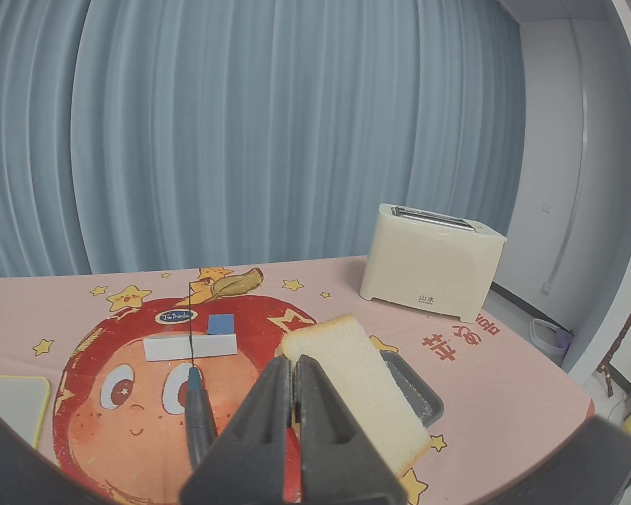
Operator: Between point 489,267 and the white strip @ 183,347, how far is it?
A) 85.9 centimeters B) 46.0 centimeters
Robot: B) 46.0 centimeters
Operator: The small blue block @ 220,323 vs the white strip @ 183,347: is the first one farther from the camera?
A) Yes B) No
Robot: A) Yes
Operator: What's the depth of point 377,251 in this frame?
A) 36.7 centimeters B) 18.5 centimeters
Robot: A) 36.7 centimeters
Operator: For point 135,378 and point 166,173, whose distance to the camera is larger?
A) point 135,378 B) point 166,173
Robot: B) point 166,173
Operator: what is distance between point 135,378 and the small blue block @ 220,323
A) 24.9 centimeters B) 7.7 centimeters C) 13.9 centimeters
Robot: C) 13.9 centimeters
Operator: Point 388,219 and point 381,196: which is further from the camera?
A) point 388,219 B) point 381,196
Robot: B) point 381,196
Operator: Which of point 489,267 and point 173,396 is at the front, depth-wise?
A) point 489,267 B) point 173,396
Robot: B) point 173,396
